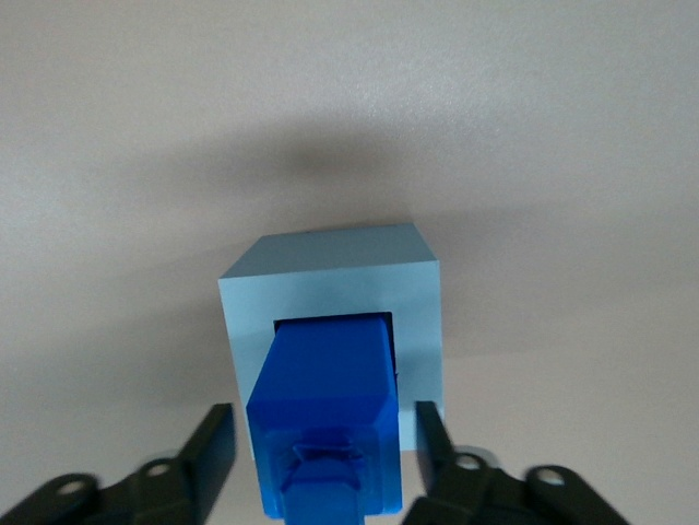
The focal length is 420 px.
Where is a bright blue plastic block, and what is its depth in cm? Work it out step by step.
Pixel: (323, 399)
Opposite edges: (250, 428), (396, 417)
Span in the image = √((396 - 250)² + (428 - 417)²) = 146 px
Real span ≈ 4.4 cm
Distance = focal length · real span / span in the image = 420 · 4.4 / 146 = 12.7 cm
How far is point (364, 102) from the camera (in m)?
0.228
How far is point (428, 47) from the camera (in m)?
0.220
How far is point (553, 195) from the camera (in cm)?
24.0
